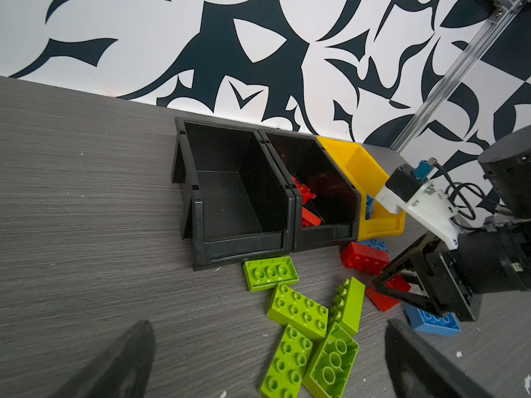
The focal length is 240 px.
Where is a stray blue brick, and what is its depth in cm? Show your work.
Location: (425, 322)
Endpoints: (407, 316), (459, 327)
Apparent size = sqrt((459 - 407)^2 + (327 - 316)^2) = 53 px
Physical size: about 7.3 cm
Depth = focal length * physical size / apparent size = 240 * 7.3 / 53 = 33.1 cm
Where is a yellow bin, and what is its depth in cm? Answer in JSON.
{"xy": [358, 165], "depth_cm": 48.0}
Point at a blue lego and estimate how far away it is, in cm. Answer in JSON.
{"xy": [370, 206], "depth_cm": 38.3}
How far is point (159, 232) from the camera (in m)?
0.285
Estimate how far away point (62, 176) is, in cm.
28.9
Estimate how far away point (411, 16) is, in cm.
55.4
